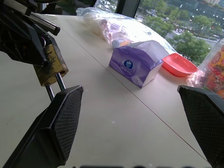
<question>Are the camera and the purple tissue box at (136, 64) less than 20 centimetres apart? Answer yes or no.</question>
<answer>No</answer>
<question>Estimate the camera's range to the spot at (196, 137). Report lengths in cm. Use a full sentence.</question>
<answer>From the lens, the spot at (196, 137) is about 7.8 centimetres away.</answer>
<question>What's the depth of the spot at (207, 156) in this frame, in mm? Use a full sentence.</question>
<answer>The range from the camera to the spot at (207, 156) is 69 millimetres.</answer>
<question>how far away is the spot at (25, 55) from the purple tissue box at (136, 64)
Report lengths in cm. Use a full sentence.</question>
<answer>Taking depth into account, the purple tissue box at (136, 64) and the spot at (25, 55) are 25.1 centimetres apart.</answer>
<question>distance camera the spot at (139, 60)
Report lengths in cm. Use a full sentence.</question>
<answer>The camera is separated from the spot at (139, 60) by 31.5 centimetres.</answer>
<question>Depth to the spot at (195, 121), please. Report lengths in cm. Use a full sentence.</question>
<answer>From where the picture was taken, the spot at (195, 121) is about 7.9 centimetres away.</answer>
